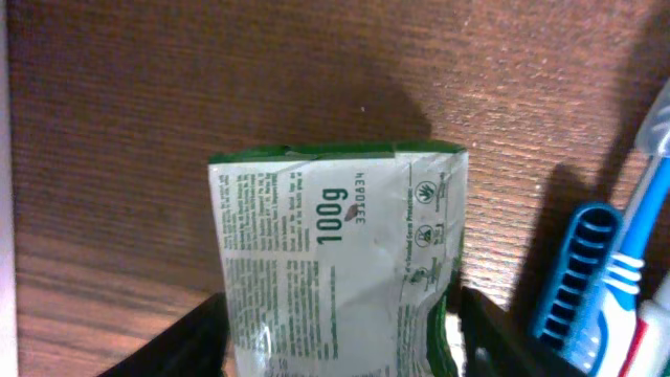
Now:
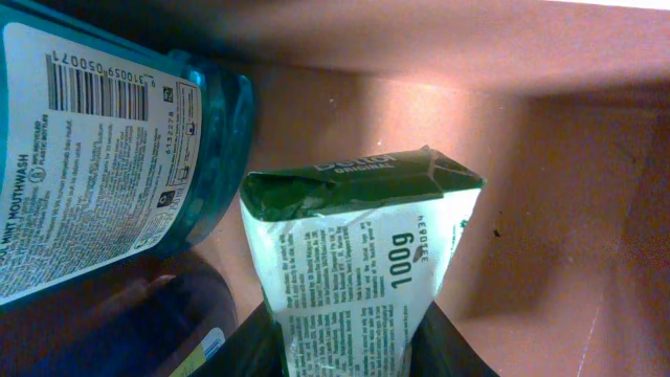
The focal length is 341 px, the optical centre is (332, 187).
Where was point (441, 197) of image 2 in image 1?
moved
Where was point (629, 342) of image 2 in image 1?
[46, 220]
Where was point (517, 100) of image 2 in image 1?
out of view
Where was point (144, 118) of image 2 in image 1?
out of view
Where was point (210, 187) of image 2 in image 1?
out of view
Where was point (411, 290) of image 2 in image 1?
moved
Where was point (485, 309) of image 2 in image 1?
out of view
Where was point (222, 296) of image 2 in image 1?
out of view
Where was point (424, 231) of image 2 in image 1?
moved
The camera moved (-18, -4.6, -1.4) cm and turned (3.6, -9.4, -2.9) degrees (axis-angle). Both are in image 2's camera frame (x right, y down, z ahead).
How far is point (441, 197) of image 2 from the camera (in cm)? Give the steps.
In image 1: it moved, so can't triangulate
Estimated depth ≈ 6.6 cm
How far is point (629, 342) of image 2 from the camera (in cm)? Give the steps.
In image 1: (46, 220)
Lens distortion: small
Without the rotation = (46, 220) rotated by (-3.6, 9.4, 2.9) degrees = (127, 225)
Disparity in x = 127 − 629 = -502 px
Pixels from centre = 127 − 332 = -205 px
Depth = (focal length × move right − pixels from centre × move ahead) / disparity = (341 × (-18) − (-205) × (-1.4)) / (-502) = (-6138 − 287) / (-502) = -6425 / (-502) = 12.8 cm
